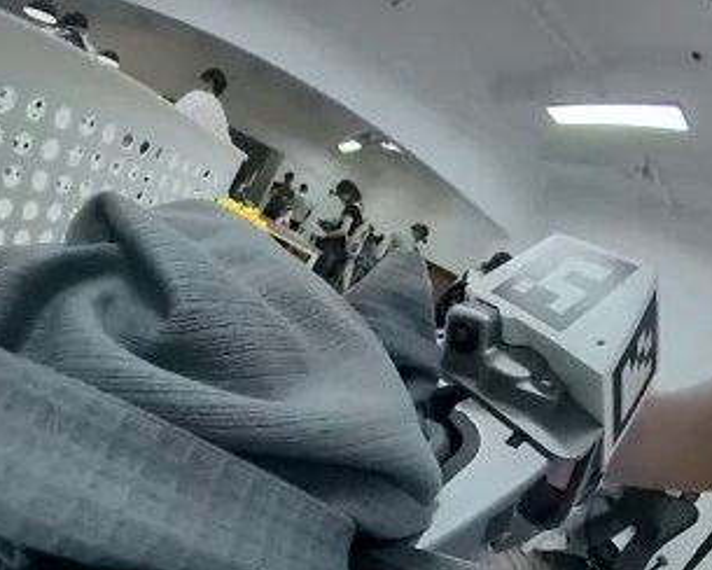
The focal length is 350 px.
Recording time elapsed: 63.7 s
**Work out how far the point at [358, 386] is from the camera's viewpoint. Give it in millimetres.**
83 mm

**Is it the point at [414, 447] or the point at [85, 325] that's farther from the camera?**
the point at [414, 447]

**Please estimate how far the clothes at [131, 402] lies from the point at [255, 190]. Give it in millimetres.**
5007 mm

**How far does the clothes at [131, 402] lie from the point of view of this shot in millimetres?**
53 mm

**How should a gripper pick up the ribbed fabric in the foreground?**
Pinch a raised fold gently and lift slowly so the soft material doesn't snag or stretch.

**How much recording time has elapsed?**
63.7 seconds

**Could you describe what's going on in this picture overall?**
The view is tilted, with a large bunched-up piece of grey ribbed fabric filling the foreground and a pale device bearing black-and-white square markers at the right. Behind them is a bright indoor room with several people, a panel covered in round dots, and lights on the ceiling.

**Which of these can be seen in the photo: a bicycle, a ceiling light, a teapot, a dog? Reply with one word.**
Light

